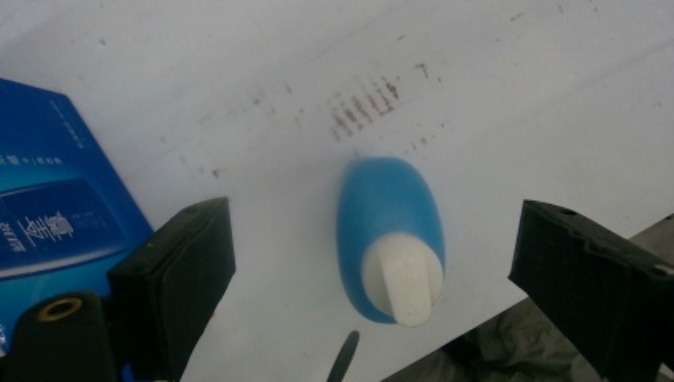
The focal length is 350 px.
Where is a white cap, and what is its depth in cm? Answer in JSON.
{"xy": [402, 274], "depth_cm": 13.0}
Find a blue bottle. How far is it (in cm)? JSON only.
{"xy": [390, 226], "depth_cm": 15.4}
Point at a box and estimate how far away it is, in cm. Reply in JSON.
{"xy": [73, 223], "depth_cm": 24.1}
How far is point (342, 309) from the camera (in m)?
0.333
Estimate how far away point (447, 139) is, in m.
0.320
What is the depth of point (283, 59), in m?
0.313
